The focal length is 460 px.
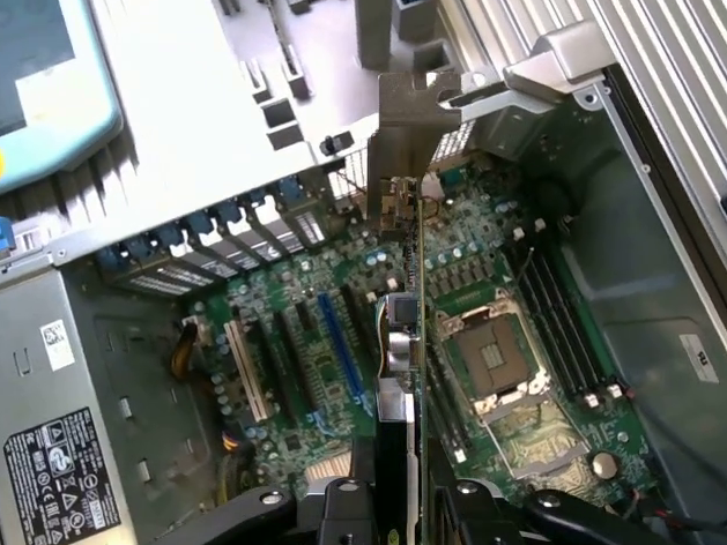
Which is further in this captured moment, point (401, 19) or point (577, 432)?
point (401, 19)

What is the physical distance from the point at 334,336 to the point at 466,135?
7.56 inches

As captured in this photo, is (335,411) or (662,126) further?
(662,126)

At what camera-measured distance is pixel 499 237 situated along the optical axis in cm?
40.0

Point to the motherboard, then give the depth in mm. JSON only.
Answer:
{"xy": [304, 355], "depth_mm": 390}

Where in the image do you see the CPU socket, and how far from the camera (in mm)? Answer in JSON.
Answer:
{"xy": [496, 359], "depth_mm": 383}

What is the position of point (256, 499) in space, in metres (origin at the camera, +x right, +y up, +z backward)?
(-0.022, -0.046, -0.091)

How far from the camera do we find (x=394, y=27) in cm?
44.7

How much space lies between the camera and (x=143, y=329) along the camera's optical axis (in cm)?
32.7

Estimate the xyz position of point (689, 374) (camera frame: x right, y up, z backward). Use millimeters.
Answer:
(207, -65, -286)

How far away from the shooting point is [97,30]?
0.47 meters

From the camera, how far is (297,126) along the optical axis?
0.40 metres

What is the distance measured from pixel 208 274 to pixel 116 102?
0.673 ft

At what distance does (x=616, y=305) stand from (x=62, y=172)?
0.52 meters

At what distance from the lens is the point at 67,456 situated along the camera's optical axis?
23.9 centimetres

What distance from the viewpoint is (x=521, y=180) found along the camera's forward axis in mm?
408

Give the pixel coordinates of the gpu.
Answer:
(400, 343)

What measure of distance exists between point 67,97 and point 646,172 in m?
0.48

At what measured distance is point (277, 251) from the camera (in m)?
0.38

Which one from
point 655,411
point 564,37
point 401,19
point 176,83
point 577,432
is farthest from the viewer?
point 176,83
